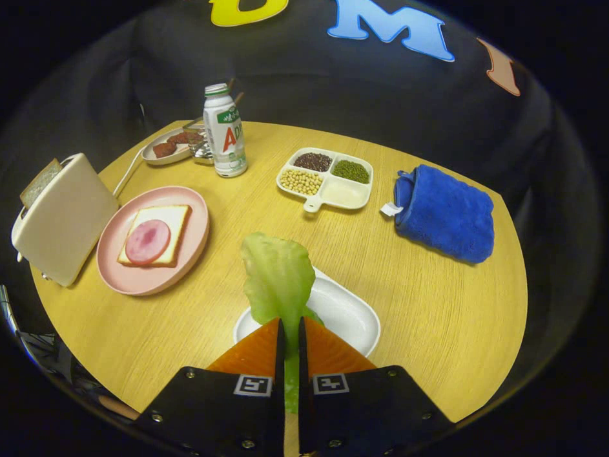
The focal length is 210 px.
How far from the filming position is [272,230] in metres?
0.297

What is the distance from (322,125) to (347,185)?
38.6 cm

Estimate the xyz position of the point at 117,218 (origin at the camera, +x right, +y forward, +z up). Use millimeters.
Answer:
(-330, 253, 23)

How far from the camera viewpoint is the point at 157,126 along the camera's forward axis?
693 millimetres

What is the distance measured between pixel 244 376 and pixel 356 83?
2.277 feet

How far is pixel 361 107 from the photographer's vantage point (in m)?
0.505

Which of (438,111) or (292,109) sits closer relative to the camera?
(438,111)

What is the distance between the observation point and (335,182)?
0.351 metres

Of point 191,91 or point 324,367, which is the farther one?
point 191,91

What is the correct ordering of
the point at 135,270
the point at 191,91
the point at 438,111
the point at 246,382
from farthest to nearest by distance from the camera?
the point at 191,91 > the point at 438,111 > the point at 135,270 > the point at 246,382

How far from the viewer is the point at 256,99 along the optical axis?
562mm

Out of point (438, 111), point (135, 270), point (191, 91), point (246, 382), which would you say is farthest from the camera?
point (191, 91)

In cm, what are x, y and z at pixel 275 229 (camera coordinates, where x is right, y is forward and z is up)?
(-4.2, 29.9, -0.1)

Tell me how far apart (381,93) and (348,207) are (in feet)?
1.502

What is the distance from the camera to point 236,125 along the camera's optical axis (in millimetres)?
296

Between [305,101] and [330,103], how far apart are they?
8.1 centimetres

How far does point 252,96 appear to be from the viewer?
552 millimetres

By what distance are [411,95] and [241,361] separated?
69.2cm

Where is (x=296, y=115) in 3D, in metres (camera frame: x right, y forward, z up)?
(-0.022, 0.585, 0.424)

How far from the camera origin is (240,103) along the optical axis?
577mm

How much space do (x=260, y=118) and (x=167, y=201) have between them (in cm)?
50.7

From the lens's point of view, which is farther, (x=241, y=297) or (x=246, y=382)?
(x=241, y=297)

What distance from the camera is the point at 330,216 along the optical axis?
0.320m
